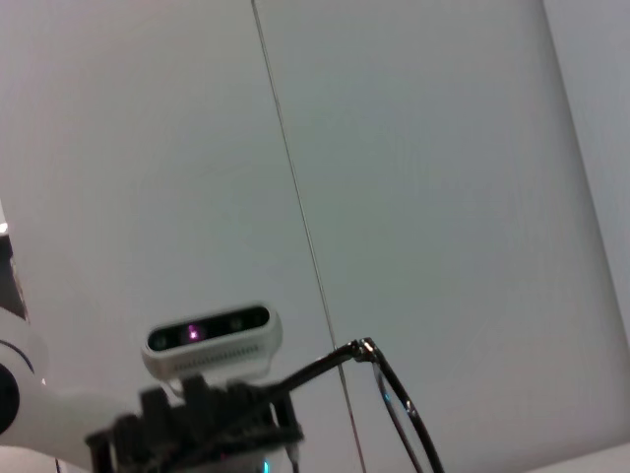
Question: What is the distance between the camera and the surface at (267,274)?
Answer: approx. 30.6 in

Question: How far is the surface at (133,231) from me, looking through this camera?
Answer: approx. 30.2 in

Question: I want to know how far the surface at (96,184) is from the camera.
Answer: approx. 30.1 in

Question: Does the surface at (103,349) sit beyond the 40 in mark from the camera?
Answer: no

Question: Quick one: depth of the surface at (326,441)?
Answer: approx. 31.0 in

